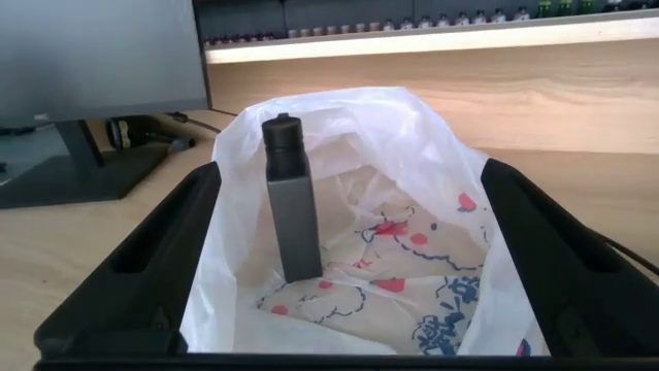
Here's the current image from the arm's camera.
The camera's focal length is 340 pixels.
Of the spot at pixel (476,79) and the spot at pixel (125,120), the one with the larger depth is the spot at pixel (125,120).
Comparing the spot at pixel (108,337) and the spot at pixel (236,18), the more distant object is the spot at pixel (236,18).
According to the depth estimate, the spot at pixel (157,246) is 86 millimeters from the camera.
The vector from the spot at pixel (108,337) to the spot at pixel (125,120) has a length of 715 millimeters.
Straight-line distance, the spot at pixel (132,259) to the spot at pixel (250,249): 240 millimeters.
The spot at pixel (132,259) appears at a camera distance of 80 millimeters.
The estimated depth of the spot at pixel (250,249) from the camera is 314 millimeters.
